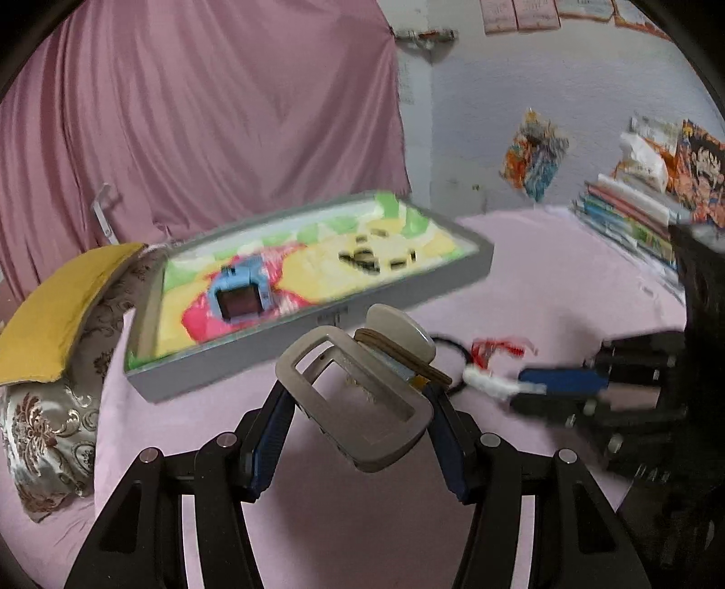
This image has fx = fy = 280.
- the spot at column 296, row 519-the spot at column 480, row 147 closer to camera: spot at column 296, row 519
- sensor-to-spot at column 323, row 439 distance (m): 0.154
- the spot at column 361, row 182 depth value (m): 1.319
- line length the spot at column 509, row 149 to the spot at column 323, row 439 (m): 1.283
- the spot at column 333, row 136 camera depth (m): 1.122
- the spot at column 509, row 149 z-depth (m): 0.914
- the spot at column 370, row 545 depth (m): 0.104
